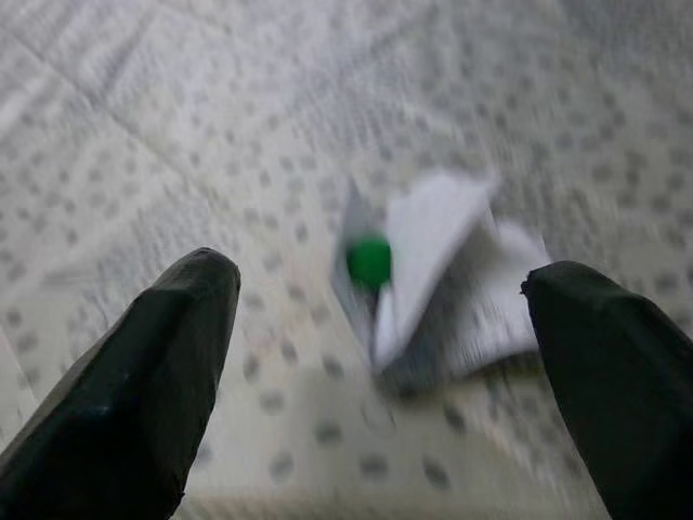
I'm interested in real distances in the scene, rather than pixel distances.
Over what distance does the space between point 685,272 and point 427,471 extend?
0.382 feet

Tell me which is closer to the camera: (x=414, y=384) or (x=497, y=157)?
(x=414, y=384)

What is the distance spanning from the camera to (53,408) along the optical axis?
0.185ft

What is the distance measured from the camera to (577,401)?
8.2cm

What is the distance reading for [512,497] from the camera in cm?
12.4

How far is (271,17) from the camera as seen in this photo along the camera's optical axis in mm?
307

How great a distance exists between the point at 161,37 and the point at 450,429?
32.5cm

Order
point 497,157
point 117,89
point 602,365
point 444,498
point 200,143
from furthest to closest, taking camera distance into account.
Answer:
point 117,89
point 200,143
point 497,157
point 444,498
point 602,365

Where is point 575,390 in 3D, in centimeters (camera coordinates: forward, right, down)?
(8.2, 4.3, 2.5)

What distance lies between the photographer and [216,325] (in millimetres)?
85

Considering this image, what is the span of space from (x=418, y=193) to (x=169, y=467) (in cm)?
14.9

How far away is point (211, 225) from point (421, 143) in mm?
107

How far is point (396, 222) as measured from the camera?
183 mm

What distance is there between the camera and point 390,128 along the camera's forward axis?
221 millimetres

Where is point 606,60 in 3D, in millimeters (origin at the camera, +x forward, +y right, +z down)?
(229, 138, -104)

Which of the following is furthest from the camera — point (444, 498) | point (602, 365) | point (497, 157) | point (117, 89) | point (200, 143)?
point (117, 89)

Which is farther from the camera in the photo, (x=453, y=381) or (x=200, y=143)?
(x=200, y=143)

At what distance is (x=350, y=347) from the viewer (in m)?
0.156

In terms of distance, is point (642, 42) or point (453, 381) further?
point (642, 42)

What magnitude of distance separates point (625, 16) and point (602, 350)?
0.260 meters

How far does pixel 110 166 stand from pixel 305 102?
0.112 metres

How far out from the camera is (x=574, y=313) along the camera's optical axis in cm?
8.2

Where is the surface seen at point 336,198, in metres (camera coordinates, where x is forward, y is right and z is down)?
(0.199, -0.004, -0.027)
